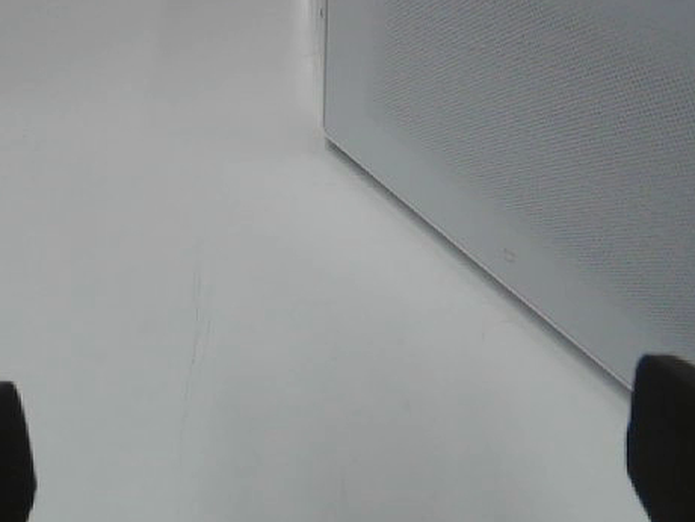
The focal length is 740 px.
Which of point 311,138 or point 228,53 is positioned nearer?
point 311,138

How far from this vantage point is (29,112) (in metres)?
0.554

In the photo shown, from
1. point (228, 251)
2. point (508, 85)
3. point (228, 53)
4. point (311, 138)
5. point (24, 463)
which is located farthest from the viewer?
point (228, 53)

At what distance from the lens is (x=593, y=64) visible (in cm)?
31.9

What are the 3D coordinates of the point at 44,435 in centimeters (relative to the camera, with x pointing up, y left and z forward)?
(-8.9, 15.6, 38.7)

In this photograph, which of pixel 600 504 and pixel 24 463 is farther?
pixel 600 504

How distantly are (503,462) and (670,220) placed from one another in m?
0.145

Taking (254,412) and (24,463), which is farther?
(254,412)

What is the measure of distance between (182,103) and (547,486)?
37.3cm

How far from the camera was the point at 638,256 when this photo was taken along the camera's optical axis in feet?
1.150

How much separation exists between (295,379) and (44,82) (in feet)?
1.100

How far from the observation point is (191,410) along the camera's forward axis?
0.398 m

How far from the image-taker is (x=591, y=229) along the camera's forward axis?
0.367m

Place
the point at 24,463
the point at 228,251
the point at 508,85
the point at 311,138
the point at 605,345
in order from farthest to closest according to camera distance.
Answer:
the point at 311,138 > the point at 228,251 > the point at 605,345 > the point at 508,85 > the point at 24,463

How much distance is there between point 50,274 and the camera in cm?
45.5

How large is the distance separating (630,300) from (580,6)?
144mm

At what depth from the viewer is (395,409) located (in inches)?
15.79

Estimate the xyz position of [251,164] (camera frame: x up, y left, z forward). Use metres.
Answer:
(0.068, 0.068, 0.522)

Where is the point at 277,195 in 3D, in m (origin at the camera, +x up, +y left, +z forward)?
(0.044, 0.048, 0.503)

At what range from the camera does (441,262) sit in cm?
46.8

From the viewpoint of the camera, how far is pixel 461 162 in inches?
16.62

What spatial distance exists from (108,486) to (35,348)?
0.321 feet

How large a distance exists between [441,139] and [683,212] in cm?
14.8
